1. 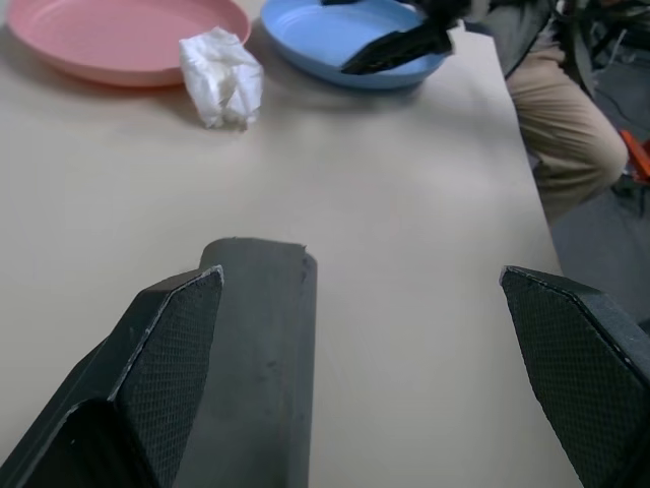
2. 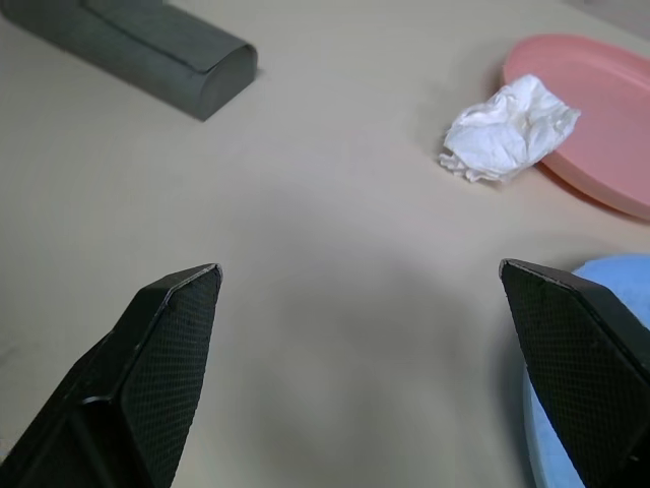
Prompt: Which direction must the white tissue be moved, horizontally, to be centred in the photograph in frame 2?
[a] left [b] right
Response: [a] left

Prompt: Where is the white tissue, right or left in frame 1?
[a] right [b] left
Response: [b] left

